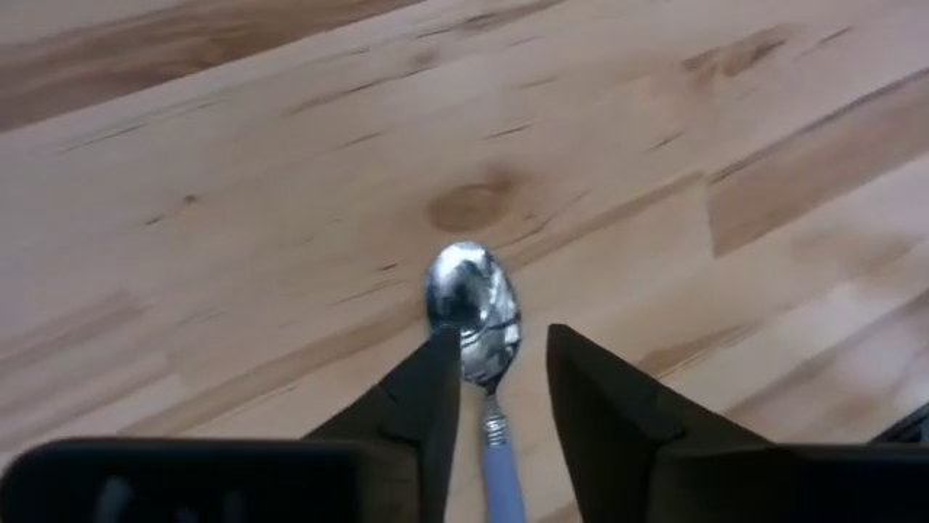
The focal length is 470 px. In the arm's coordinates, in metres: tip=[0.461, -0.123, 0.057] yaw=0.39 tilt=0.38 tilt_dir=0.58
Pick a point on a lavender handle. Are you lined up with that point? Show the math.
Lavender handle: at (501, 478)
Where the gripper would land: (435, 278)
Gap right in the image ≈ 0.025 m
Gap up in the image ≈ -0.088 m
Image right, in the arm's axes = (cos(yaw), sin(yaw)) = (cos(0.39), sin(0.39)) = (0.925, 0.380)
Image up, in the arm's axes = (-sin(yaw), cos(yaw)) = (-0.380, 0.925)
Move = gap right · image right + gap up · image up = 0.025 · (0.925, 0.380) + (-0.088) · (-0.380, 0.925) = (0.057, -0.072) m
New position = tip + move = (0.461, -0.123) + (0.057, -0.072) = (0.518, -0.195) m
Distance to move = √(0.057² + (-0.072)²) = 0.092 m
Lined up (within 0.02 m)? 0.092 ≥ 0.02, so no
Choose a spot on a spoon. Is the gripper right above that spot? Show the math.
Spoon: at (472, 305)
Where the gripper would land: (435, 278)
Gap right in the image ≈ 0.013 m
Gap up in the image ≈ -0.012 m
Image right, in the arm's axes = (cos(yaw), sin(yaw)) = (cos(0.39), sin(0.39)) = (0.925, 0.380)
Image up, in the arm's axes = (-sin(yaw), cos(yaw)) = (-0.380, 0.925)
Move = gap right · image right + gap up · image up = 0.013 · (0.925, 0.380) + (-0.012) · (-0.380, 0.925) = (0.017, -0.006) m
New position = tip + move = (0.461, -0.123) + (0.017, -0.006) = (0.478, -0.129) m
Distance to move = √(0.017² + (-0.006)²) = 0.018 m
Lined up (within 0.02 m)? 0.018 < 0.02, so yes
